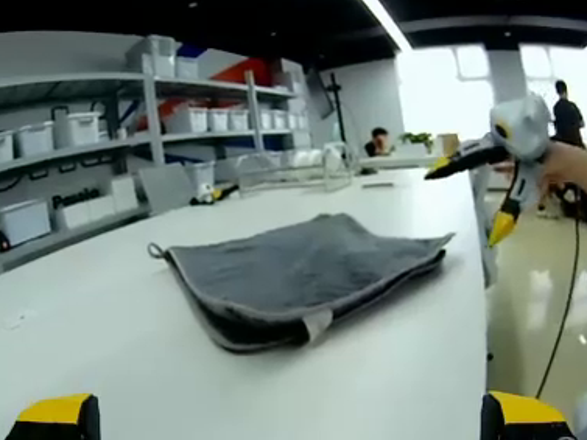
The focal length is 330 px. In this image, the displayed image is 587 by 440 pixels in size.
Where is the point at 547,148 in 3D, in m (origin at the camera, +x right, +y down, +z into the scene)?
(0.329, -0.104, 0.330)

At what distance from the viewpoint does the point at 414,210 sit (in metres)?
0.726

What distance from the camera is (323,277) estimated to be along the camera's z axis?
38.6cm

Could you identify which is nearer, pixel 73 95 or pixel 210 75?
pixel 73 95

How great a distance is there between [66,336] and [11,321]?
0.188 metres

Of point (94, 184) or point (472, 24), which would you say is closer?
point (94, 184)

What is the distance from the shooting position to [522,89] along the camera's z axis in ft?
14.616

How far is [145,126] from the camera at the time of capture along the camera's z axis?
2978 mm

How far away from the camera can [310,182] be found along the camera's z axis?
1.270 m

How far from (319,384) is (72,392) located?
0.712 ft

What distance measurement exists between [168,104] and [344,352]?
3674 mm

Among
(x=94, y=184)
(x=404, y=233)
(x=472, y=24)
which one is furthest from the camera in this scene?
(x=472, y=24)

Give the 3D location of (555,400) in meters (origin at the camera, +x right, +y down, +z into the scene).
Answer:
(1.153, 0.738, 0.929)

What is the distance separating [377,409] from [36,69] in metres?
3.267

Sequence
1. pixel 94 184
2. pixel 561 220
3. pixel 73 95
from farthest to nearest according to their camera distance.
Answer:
pixel 561 220, pixel 94 184, pixel 73 95

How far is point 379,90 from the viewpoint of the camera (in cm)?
566.5

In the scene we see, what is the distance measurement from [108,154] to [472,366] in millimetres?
3206

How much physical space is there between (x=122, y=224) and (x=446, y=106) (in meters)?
5.288

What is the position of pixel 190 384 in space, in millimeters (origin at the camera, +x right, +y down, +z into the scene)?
(-81, 128, 227)

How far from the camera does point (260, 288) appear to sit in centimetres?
37.3

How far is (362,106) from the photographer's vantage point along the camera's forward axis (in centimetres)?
586.4

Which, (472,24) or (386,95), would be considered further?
(386,95)

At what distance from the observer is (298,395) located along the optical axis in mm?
205
